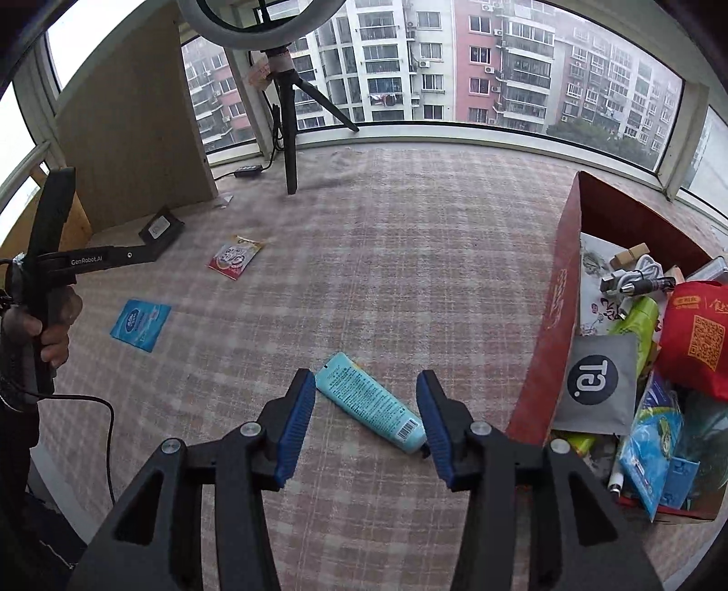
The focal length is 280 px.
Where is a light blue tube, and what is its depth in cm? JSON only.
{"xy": [371, 403], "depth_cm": 20.0}
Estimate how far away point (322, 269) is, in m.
0.291
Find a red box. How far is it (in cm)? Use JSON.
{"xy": [558, 318], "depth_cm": 16.7}
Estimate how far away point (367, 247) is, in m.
0.302
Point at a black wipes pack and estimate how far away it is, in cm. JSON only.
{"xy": [160, 228], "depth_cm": 38.7}
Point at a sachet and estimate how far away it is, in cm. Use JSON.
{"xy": [235, 259], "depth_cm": 32.0}
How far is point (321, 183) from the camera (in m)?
0.384
